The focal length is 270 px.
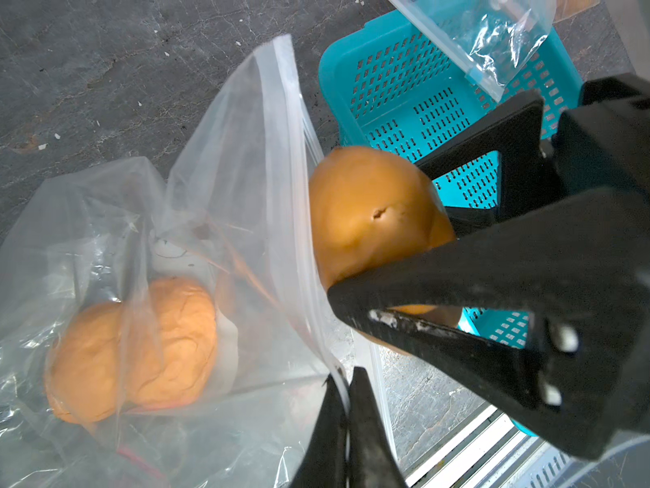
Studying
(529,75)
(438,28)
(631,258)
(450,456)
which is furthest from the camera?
(450,456)

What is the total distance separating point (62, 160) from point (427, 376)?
0.421 metres

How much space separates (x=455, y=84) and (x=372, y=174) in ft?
1.177

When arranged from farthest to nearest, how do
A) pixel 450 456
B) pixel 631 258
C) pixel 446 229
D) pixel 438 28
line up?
pixel 450 456, pixel 438 28, pixel 446 229, pixel 631 258

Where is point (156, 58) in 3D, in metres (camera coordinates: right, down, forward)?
(-0.172, -0.179, 0.290)

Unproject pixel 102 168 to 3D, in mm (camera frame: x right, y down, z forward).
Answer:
(-207, -67, 274)

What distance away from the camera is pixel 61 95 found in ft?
0.897

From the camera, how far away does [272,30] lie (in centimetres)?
31.3

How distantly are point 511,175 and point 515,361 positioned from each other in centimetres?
7.0

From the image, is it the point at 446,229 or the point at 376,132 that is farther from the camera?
the point at 376,132

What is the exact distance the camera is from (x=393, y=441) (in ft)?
0.982

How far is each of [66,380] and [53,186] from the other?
0.157 metres

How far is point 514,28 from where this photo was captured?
0.764 ft

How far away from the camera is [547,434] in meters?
0.068

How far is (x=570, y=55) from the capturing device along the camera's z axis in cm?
40.1

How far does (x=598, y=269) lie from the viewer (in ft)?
0.134

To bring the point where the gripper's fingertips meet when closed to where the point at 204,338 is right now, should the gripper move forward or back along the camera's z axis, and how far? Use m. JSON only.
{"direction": "forward", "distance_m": 0.149}

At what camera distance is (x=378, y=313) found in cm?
8.7

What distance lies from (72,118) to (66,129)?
0.011 meters

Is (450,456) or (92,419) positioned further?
(450,456)

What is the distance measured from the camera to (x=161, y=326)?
0.773ft

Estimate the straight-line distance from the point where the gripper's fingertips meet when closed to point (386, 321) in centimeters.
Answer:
2.9

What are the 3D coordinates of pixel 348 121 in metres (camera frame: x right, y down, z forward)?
(0.019, -0.089, 0.208)

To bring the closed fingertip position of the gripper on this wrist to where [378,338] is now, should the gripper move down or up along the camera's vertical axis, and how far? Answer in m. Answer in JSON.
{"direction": "up", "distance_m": 0.018}

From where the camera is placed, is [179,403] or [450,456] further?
[450,456]

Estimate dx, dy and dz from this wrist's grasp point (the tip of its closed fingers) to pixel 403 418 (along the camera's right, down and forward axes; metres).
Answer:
(0.080, 0.135, 0.208)

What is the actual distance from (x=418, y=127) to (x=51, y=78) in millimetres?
378
